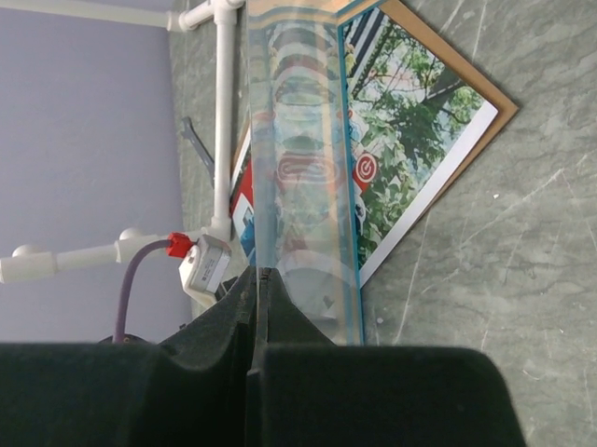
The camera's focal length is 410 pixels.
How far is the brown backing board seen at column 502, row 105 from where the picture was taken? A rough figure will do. approximately 29 cm
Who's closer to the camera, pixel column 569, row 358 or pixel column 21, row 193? pixel column 569, row 358
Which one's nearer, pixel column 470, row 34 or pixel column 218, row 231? pixel column 470, row 34
